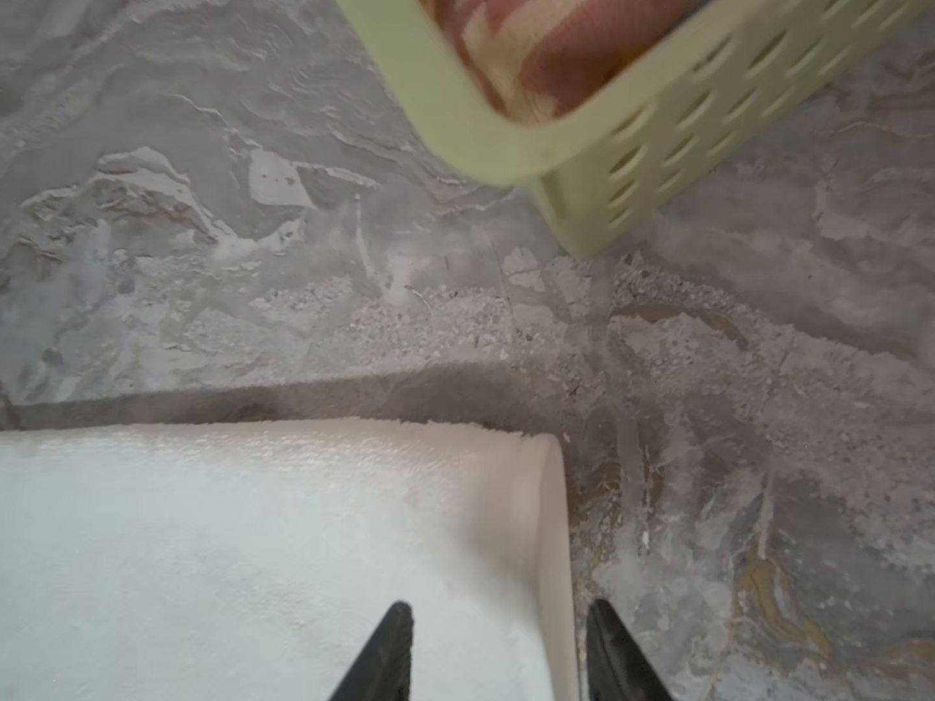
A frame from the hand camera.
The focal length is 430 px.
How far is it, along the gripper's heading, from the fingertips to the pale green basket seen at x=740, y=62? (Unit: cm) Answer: approx. 2.7cm
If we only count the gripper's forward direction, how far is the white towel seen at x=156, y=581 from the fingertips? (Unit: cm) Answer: approx. 6.6cm
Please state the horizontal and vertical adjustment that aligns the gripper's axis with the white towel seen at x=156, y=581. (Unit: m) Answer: 0.142m left, 0.065m down
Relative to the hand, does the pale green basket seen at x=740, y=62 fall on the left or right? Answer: right
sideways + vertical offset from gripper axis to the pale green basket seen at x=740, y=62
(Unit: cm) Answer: 4.3cm right, 10.0cm up
